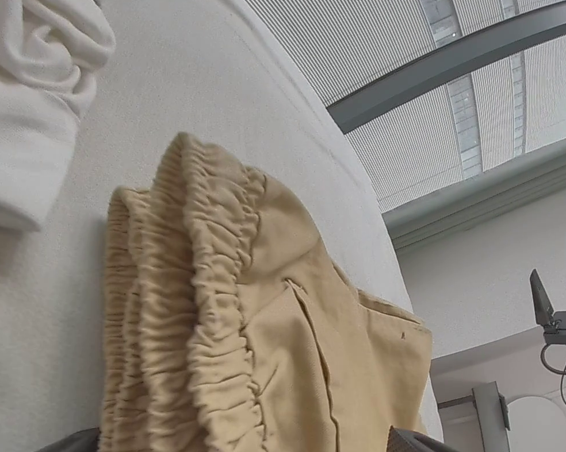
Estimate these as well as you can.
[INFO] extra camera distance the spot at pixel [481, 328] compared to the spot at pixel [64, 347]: 1.5 m
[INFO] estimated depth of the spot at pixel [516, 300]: 1.6 m
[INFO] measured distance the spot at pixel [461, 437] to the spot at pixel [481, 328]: 1.0 m
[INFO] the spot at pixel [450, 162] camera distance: 1.6 m
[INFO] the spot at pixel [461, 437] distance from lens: 1.8 m
